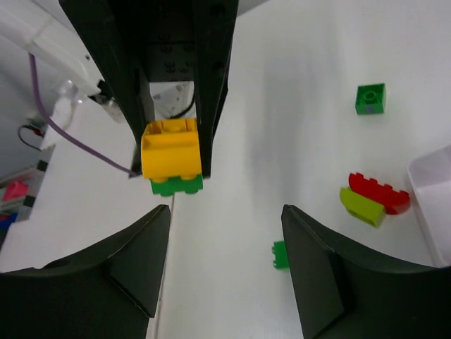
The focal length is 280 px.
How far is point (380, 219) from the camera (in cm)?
28.9
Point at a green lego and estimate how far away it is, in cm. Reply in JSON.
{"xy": [370, 102], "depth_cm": 34.4}
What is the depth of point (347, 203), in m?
0.300
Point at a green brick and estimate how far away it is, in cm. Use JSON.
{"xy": [279, 250], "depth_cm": 31.9}
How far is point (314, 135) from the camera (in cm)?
38.8
